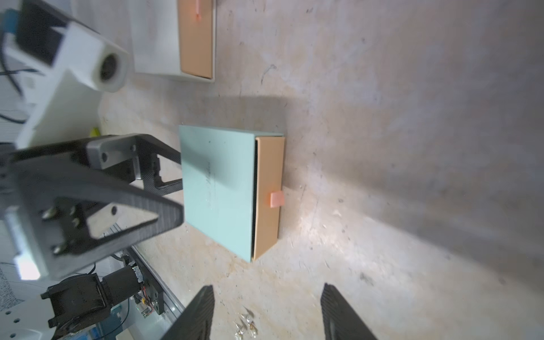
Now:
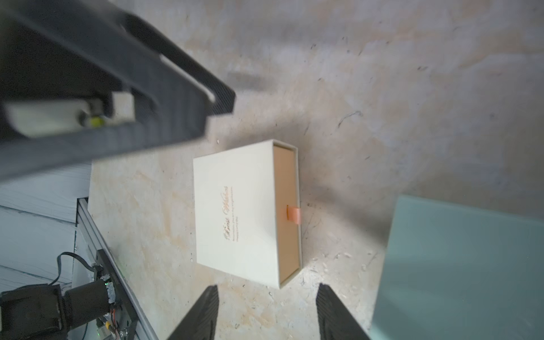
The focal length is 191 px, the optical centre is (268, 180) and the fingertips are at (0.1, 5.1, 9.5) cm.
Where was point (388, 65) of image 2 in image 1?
[285, 14]
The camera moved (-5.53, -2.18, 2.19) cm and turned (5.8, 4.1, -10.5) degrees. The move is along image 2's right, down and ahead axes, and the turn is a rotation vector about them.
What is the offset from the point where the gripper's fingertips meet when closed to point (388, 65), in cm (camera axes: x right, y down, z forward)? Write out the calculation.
In image 1: (285, 14)
Lens distortion: small
With the camera's turn undone = (285, 14) rotated by (-5.8, -4.1, 10.5) degrees = (296, 50)
Disparity in x = 296 - 388 = -92 px
Pixels from centre = 296 - 268 = 28 px
Depth = (focal length * move right - pixels from centre * move ahead) / disparity = (191 * (-5.53) - 28 * 2.19) / (-92) = (-1056.23 - 61.32) / (-92) = -1117.55 / (-92) = 12.1 cm
Right of the camera: about 7.6 cm
Down from the camera: about -6.8 cm
From the fingertips = (right, down, depth) - fingertips = (7.6, -6.8, 12.1) - (0.1, 5.1, 9.5) = (7.5, -11.9, 2.6) cm
If I closed now, would that point be between the fingertips? no
